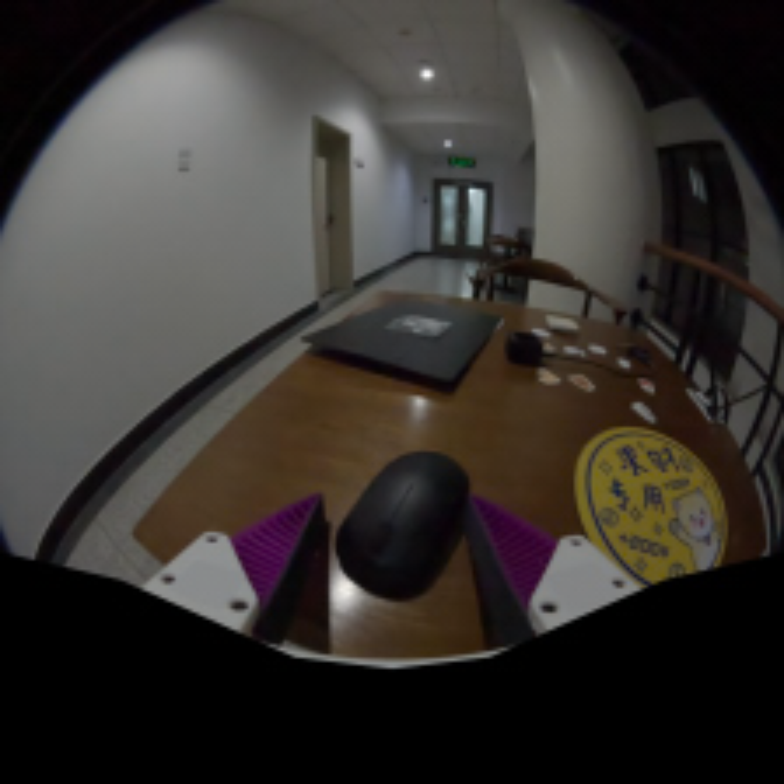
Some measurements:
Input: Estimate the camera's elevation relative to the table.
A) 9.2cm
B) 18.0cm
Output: B)
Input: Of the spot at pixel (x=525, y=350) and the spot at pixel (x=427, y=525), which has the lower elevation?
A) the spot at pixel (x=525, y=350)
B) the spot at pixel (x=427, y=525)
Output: A)
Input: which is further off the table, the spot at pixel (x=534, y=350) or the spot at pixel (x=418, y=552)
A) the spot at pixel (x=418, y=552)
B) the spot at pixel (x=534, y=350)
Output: A)
